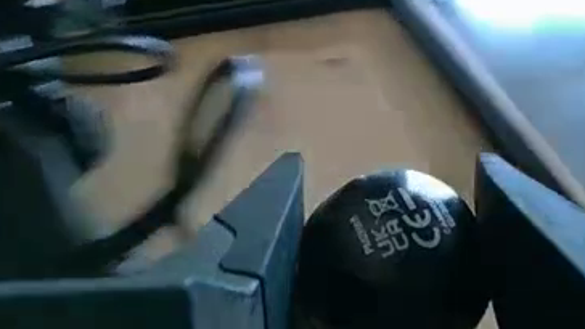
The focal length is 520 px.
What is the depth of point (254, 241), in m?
0.068
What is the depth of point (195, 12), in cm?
44.6
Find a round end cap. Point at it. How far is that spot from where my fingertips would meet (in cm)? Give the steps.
Where the fingertips would meet: pixel (398, 180), depth ≈ 10.9 cm
Round end cap: pixel (392, 244), depth ≈ 8.2 cm
Forward = object depth - fingertip depth = 8.2 - 10.9 = -2.7 cm
Right of the fingertips ≈ -0.3 cm
Down from the fingertips ≈ 0.6 cm
Distance = sqrt(forward^2 + right^2 + down^2) = sqrt((-2.7)^2 + (-0.3)^2 + 0.6^2) = 2.8 cm
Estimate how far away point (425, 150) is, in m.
0.355
